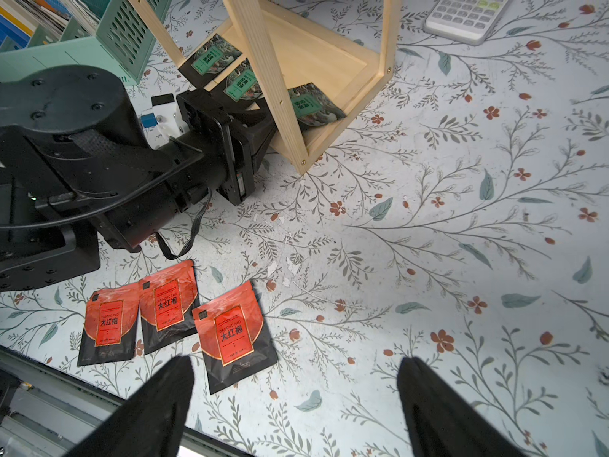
Operator: Determine the axial distance between the fingertips and the red tea bag at (112, 308). Reply in plain English.
Robot: I'd say 19 centimetres.
Operator: What forward advance puts the fingertips level with the calculator at (462, 21)? Reply in plain English.
Robot: Roughly 36 centimetres ahead of the tips.
Operator: Camera view: the red tea bag at (112, 308) left or right of the gripper? Reply in plain English.
Robot: Easy: left.
Operator: vertical gripper-frame offset to the calculator at (462, 21)? Reply in plain English.
Robot: Should be 16 centimetres up.
Operator: In order to align with the calculator at (462, 21), should the arm translate left or right? Reply in plain English.
Robot: Confirmed: right.
